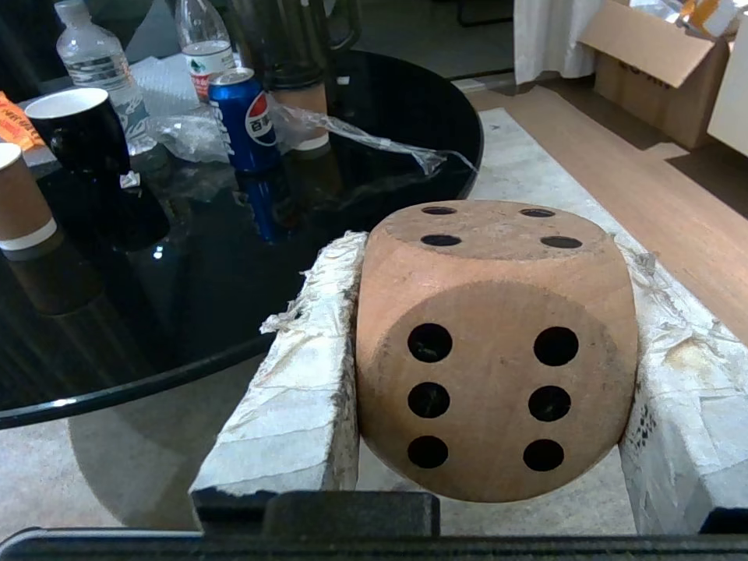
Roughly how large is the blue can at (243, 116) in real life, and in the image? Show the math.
True span ≈ 12.0 cm
Endpoints: (228, 71), (262, 170)
Span in the image = √((262 - 228)² + (170 - 71)²) = 105 px
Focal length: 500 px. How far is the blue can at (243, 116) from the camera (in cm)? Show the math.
Distance = focal length · true span / span in the image = 500 · 12.0 / 105 = 57.1 cm
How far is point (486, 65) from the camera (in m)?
2.12
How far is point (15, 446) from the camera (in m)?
0.86
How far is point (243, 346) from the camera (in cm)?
42.3
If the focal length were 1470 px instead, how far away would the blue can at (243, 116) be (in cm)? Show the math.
Distance = focal length · true span / span in the image = 1470 · 12.0 / 105 = 168.0 cm
